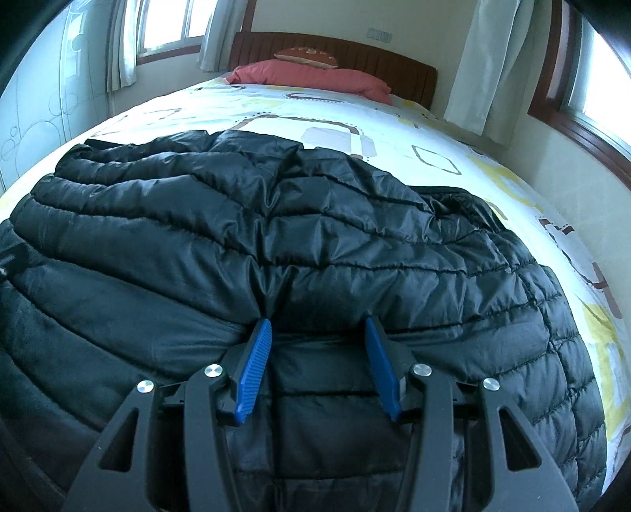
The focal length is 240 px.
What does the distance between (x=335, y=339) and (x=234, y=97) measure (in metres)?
0.832

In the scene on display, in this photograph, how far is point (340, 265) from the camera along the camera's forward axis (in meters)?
0.125

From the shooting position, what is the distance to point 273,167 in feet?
0.531

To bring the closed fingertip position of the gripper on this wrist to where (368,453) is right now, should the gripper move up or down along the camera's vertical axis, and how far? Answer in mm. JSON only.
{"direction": "down", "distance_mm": 47}

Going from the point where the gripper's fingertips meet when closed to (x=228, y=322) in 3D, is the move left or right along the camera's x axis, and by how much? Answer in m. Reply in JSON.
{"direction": "left", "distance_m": 0.044}

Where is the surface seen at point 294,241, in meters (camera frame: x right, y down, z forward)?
(-0.013, -0.013, 0.128)

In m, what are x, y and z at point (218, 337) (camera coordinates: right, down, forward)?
(-0.046, 0.034, 0.102)

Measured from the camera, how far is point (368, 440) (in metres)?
0.085

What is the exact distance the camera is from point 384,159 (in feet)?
1.171

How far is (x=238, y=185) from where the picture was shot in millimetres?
137

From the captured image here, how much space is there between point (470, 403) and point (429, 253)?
0.100m

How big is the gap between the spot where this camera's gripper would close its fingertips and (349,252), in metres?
0.046

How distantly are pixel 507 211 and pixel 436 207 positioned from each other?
0.301 metres

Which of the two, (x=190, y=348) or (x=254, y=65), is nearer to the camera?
(x=190, y=348)

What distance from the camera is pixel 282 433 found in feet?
0.291

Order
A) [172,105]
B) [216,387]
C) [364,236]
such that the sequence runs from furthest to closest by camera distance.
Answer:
[172,105] → [364,236] → [216,387]

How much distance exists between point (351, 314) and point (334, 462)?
73 millimetres

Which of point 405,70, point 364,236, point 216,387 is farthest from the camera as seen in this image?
point 405,70

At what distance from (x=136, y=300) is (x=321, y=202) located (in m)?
0.120

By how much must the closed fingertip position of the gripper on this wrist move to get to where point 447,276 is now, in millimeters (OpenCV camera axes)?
(77, -30, 1)

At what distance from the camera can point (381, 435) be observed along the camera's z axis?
8.6cm

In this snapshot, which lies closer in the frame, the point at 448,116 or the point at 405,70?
the point at 448,116

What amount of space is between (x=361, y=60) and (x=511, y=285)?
1.715 metres

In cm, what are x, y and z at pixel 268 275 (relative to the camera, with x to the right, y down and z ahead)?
(-2.5, 0.5, 12.0)

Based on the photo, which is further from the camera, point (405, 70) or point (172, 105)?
point (405, 70)

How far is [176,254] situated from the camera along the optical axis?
106 millimetres

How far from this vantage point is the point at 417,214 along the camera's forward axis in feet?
0.535
